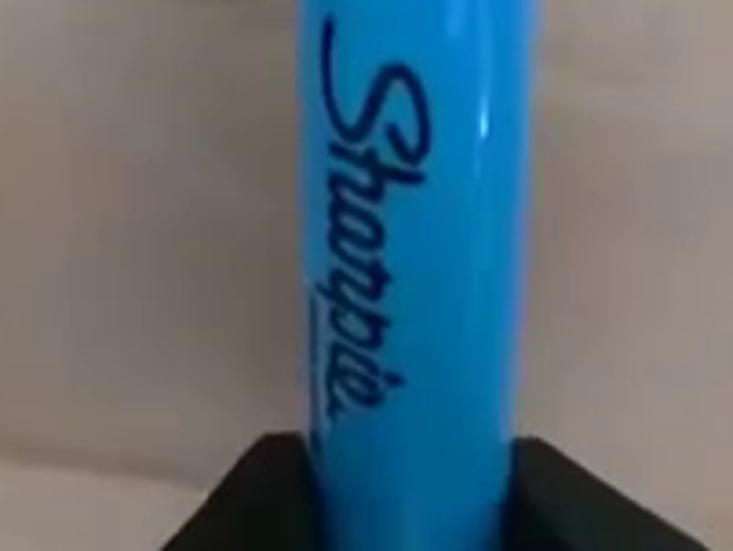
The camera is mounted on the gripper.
- distance between the surface at (96, 71) and the surface at (107, 366): 3.1 cm
- est. distance the surface at (421, 275) to the surface at (71, 457): 5.5 cm
- more remote of the surface at (421, 275) and the surface at (107, 366): the surface at (107, 366)
- the surface at (71, 457) distance from viewpoint: 12.3 cm
- shallower of the surface at (96, 71) and the surface at (479, 187): the surface at (479, 187)
- the surface at (257, 498) / the surface at (315, 202) distance: 2.3 cm
